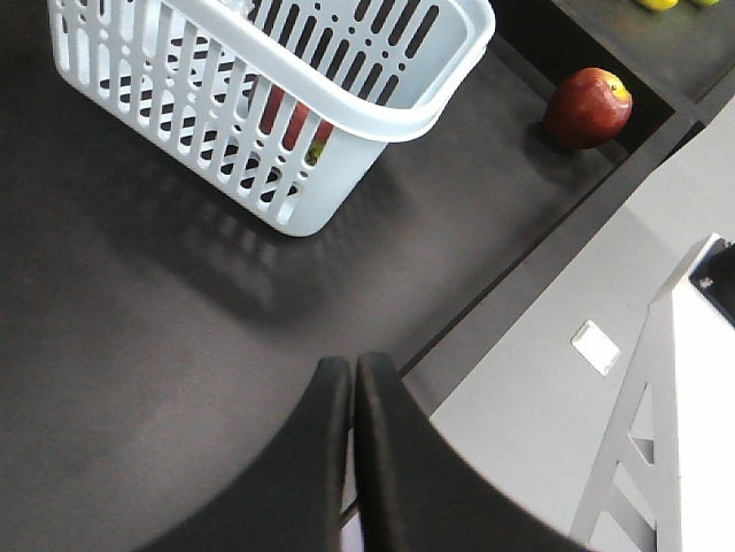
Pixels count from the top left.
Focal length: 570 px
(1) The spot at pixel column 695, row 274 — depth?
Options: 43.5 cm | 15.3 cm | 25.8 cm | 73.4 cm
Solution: 43.5 cm
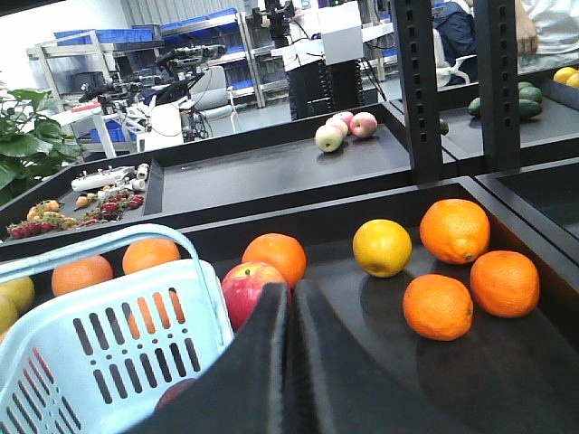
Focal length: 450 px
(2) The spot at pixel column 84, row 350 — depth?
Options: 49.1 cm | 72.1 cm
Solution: 49.1 cm
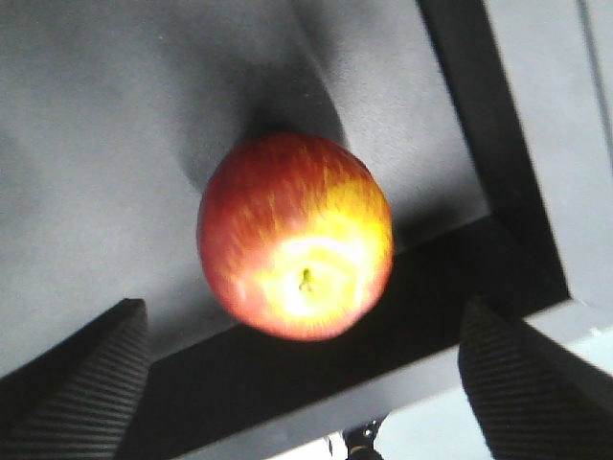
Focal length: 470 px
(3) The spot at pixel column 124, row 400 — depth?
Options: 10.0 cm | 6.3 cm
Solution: 10.0 cm
